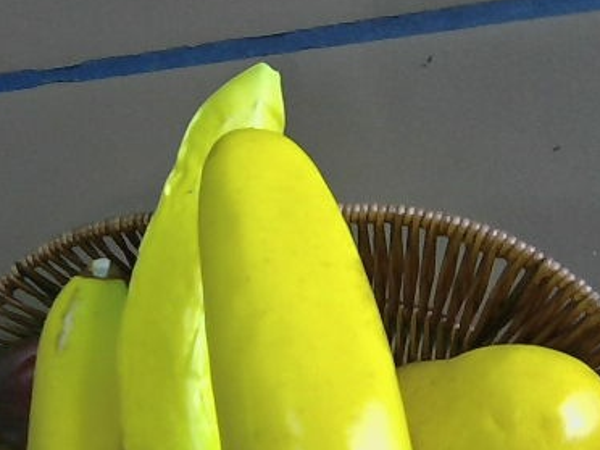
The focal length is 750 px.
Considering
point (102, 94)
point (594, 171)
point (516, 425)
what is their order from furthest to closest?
point (102, 94) → point (594, 171) → point (516, 425)

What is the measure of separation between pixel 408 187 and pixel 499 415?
0.12 meters

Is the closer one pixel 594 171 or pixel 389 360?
pixel 389 360

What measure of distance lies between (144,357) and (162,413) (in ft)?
0.05

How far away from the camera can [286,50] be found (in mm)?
345

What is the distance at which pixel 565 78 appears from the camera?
1.020ft

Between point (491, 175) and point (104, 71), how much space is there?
19.3cm

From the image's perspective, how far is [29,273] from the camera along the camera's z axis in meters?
0.32

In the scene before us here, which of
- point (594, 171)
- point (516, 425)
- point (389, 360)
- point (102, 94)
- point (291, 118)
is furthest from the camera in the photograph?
point (102, 94)

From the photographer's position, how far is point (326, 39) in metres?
0.34

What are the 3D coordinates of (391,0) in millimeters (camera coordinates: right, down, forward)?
(40, -98, 335)

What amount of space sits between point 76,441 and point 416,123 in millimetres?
189

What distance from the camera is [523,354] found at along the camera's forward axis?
0.800 feet

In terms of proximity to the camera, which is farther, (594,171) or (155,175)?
(155,175)

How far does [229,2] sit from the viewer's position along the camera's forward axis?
1.169 ft

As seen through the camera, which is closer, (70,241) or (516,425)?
(516,425)

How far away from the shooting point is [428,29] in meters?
0.33

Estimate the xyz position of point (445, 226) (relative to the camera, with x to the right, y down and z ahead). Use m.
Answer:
(0.052, 0.001, 0.270)

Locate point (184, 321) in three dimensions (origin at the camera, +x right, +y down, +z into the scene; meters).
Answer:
(-0.031, 0.026, 0.200)

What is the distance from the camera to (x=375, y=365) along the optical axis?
0.437 feet

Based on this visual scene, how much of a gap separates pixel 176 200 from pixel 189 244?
18 mm

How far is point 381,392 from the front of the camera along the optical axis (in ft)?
0.43

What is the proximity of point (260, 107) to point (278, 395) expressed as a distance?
0.465ft
